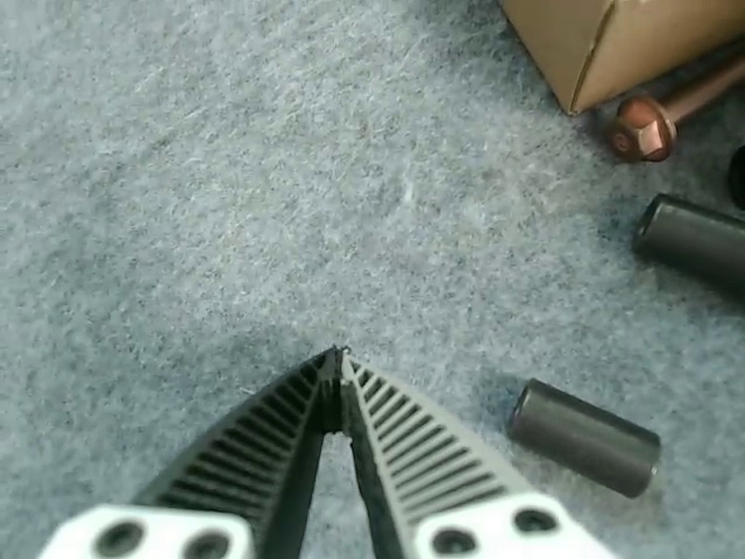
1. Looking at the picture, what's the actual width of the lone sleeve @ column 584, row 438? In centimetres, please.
1.7 cm
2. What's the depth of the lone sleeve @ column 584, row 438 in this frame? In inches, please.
5.2 in
